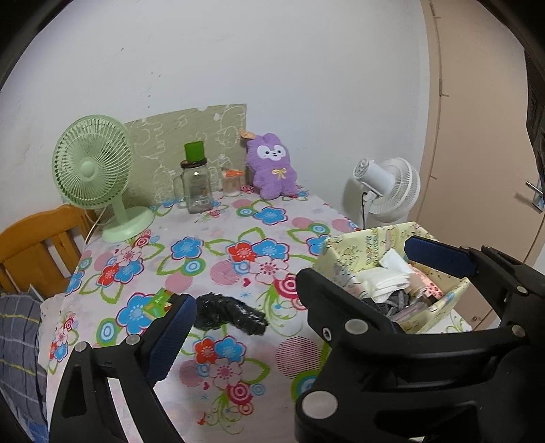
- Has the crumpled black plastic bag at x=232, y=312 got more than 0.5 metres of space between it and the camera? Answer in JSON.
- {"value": false}
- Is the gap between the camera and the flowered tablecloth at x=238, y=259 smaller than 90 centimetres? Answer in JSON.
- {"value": true}
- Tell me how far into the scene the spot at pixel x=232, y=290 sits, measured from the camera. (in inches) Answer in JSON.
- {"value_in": 12.9}
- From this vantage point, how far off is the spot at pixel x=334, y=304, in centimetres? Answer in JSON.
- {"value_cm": 7.6}
